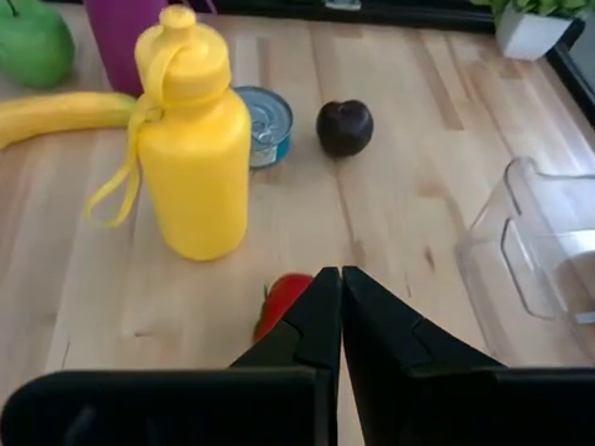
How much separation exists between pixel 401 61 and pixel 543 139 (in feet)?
0.667

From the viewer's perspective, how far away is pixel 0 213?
0.340 metres

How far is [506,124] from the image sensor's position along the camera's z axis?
483 millimetres

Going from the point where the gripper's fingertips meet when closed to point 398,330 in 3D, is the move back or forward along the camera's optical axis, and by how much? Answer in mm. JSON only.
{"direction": "back", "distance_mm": 39}

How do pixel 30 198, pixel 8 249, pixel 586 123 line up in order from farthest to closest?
pixel 586 123 → pixel 30 198 → pixel 8 249

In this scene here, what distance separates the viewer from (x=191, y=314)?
0.314 meters

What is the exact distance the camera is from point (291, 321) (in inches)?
2.90

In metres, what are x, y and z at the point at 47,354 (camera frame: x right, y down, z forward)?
(-0.175, 0.093, 0.286)

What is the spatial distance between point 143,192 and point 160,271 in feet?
0.271

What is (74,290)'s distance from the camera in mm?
313

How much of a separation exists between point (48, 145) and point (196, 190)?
219 mm

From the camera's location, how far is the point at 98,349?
0.959ft

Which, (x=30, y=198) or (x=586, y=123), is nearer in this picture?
(x=30, y=198)

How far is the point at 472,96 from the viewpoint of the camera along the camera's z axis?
0.504 m

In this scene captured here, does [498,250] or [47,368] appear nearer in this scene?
[47,368]

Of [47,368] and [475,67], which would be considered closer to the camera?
[47,368]

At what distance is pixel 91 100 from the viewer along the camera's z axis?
0.379m

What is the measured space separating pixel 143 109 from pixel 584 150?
50.1cm

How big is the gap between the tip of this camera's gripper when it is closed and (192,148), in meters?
0.155

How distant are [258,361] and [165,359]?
0.858 ft

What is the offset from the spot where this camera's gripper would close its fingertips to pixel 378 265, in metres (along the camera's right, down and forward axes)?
(0.058, 0.020, 0.247)

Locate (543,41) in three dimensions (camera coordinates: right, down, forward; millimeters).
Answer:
(333, -245, 527)

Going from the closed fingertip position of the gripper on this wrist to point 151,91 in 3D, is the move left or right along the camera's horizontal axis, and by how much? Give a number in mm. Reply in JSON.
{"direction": "left", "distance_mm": 85}

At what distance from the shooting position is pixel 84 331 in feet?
0.977

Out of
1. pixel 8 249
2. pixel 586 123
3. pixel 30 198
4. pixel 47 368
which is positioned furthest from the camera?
pixel 586 123

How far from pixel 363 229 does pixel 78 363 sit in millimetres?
251

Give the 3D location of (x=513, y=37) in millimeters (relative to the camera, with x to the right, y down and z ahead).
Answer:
(292, -250, 527)
